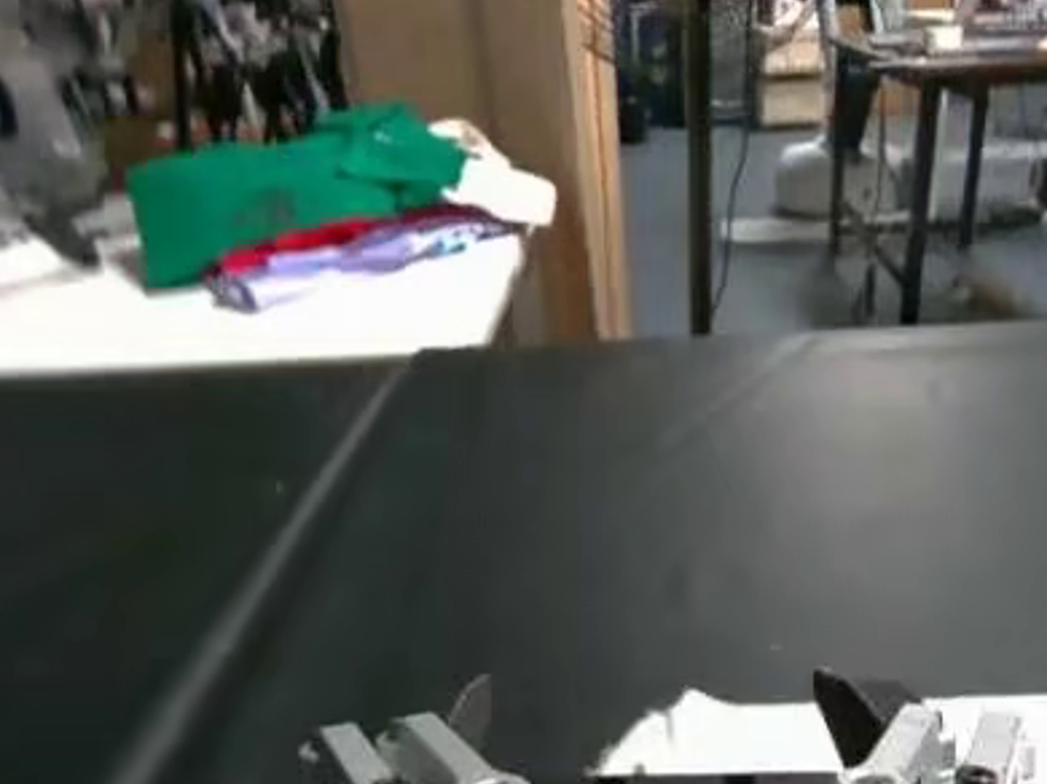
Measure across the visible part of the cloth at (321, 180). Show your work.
Real size ~ 28.1 cm
Edge pixels: (140, 229), (454, 145)
Apparent size = sqrt((454 - 140)**2 + (229 - 145)**2) = 325 px
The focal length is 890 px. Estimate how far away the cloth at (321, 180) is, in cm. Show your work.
Distance = focal length * real size / apparent size = 890 * 28.1 / 325 = 77.0 cm
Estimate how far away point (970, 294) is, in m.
2.828
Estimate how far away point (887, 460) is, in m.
0.411
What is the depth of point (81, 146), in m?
2.200
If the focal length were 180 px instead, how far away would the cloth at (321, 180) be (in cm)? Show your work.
Distance = focal length * real size / apparent size = 180 * 28.1 / 325 = 15.6 cm
